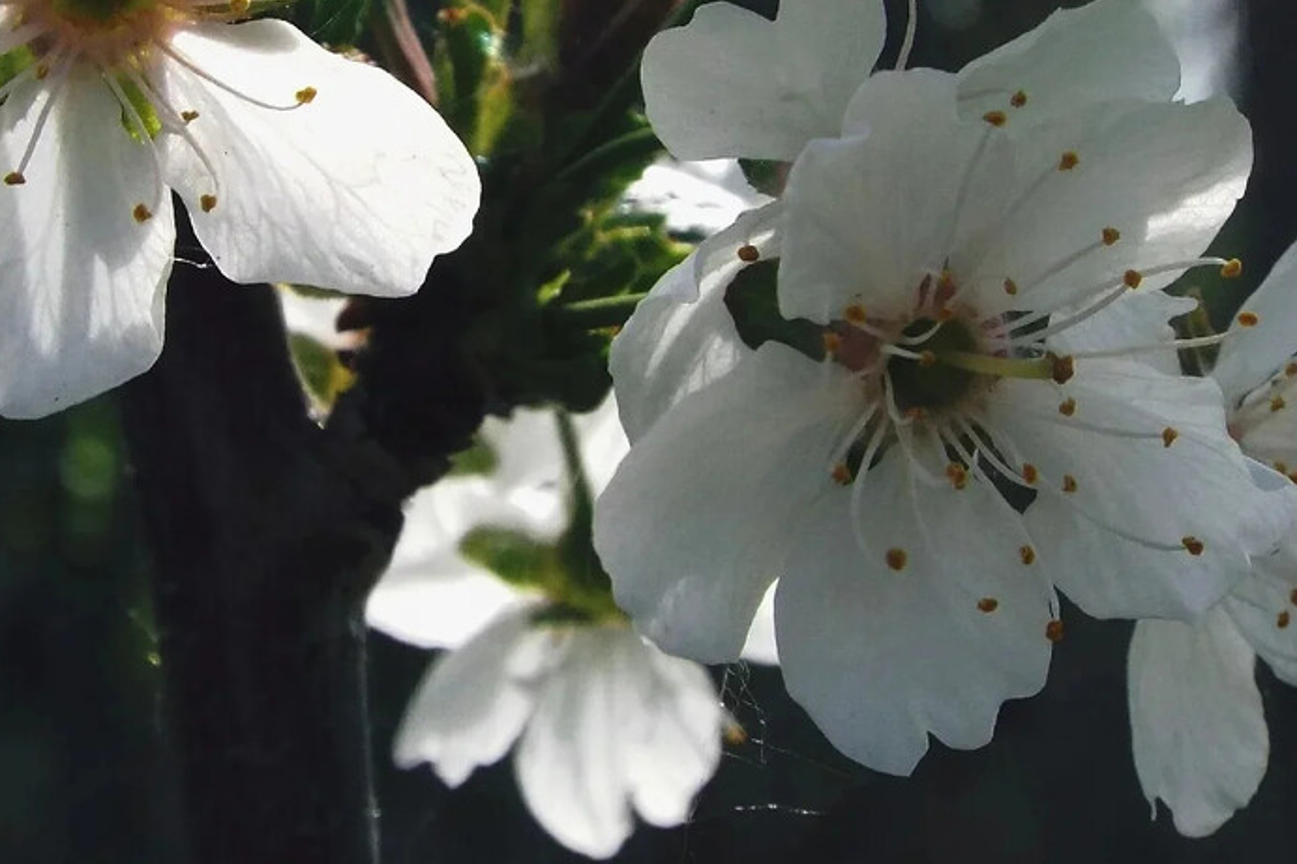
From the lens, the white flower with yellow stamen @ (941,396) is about 5.0 in away.
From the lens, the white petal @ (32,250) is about 4.7 in away.
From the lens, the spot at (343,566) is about 5.1 in away.
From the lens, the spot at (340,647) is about 5.1 in away.
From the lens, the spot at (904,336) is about 5.0 in away.
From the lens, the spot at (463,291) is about 5.2 in away.
